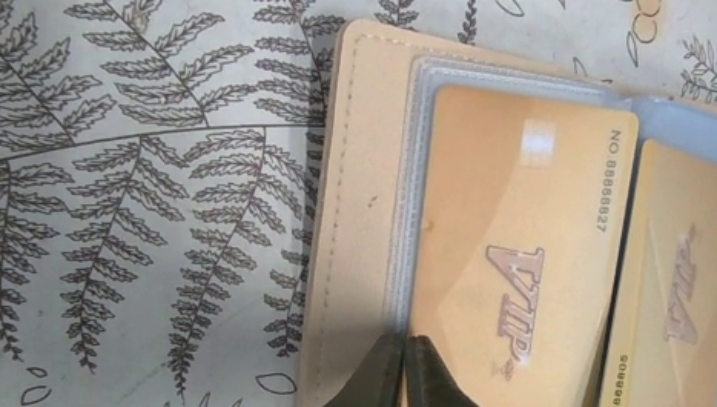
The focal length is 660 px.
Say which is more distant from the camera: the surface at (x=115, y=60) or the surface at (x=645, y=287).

surface at (x=645, y=287)

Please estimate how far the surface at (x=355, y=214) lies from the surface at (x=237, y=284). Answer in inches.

1.1

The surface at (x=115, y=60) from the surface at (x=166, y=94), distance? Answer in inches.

0.4

